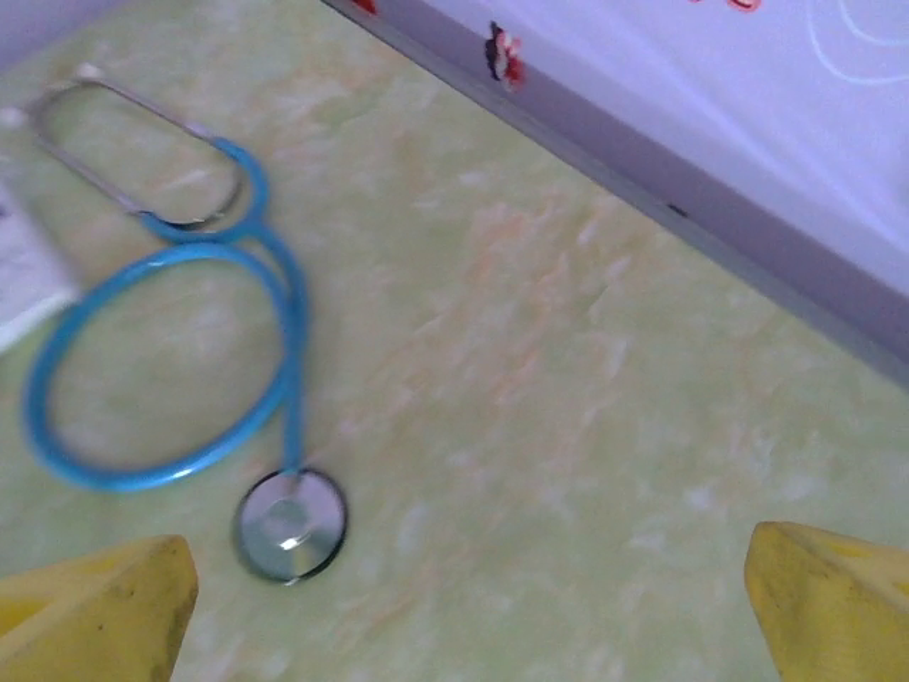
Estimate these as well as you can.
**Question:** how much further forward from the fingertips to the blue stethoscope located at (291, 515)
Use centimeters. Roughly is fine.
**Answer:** approximately 11cm

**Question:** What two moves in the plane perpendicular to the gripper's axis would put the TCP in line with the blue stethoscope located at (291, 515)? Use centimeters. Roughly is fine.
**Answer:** left: 7cm, then down: 9cm

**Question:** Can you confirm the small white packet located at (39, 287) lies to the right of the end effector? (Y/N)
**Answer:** N

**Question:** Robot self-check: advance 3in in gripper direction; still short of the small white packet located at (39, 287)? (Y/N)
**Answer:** Y

